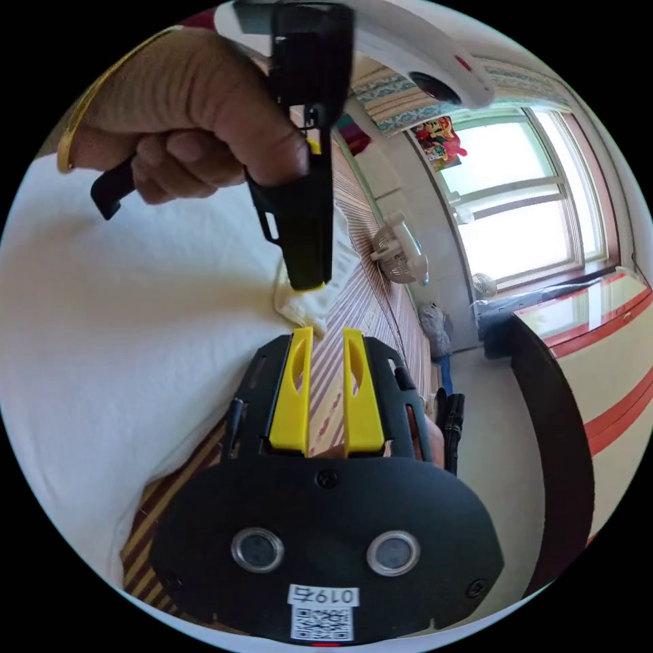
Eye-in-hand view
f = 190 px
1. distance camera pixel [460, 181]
roughly 153.2 cm
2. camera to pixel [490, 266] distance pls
roughly 190.2 cm
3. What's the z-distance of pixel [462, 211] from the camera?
roughly 160.8 cm
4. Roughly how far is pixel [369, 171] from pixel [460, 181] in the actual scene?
roughly 114.5 cm
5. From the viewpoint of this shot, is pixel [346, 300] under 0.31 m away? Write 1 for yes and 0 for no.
0
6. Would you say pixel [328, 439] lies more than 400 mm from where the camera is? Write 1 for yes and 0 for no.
0
